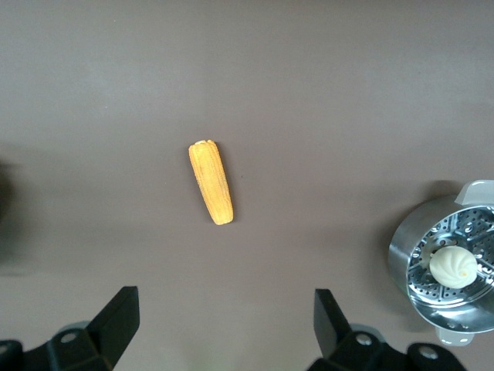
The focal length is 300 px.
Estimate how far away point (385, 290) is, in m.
0.61
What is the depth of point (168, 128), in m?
0.55
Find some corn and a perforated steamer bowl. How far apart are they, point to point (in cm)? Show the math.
Corn: pixel (203, 152), depth ≈ 51.5 cm
Perforated steamer bowl: pixel (467, 232), depth ≈ 56.6 cm
Gap in the image plane ≈ 51.8 cm
Depth gap = 56.6 - 51.5 = 5.1 cm
Distance = √(gap in the image plane² + depth gap²) = √(51.8² + 5.1²) = 52.1 cm
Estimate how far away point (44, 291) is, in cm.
63.0
